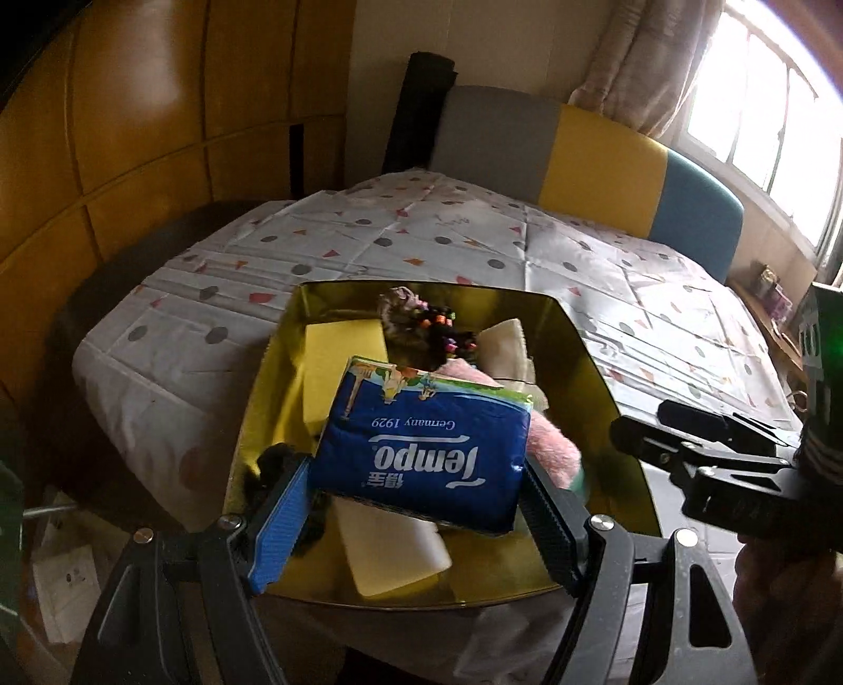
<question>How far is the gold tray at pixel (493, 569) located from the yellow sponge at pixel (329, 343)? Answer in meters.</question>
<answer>0.219 m</answer>
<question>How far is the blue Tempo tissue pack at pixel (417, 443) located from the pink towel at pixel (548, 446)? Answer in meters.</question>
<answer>0.116 m</answer>
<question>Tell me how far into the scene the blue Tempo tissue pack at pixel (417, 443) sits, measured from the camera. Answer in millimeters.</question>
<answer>107 mm</answer>
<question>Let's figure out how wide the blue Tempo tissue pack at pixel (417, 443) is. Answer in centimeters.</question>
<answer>7.0 cm</answer>
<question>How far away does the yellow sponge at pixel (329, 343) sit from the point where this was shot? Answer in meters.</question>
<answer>0.270 m</answer>
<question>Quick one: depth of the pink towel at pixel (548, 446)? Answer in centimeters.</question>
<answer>18.5 cm</answer>
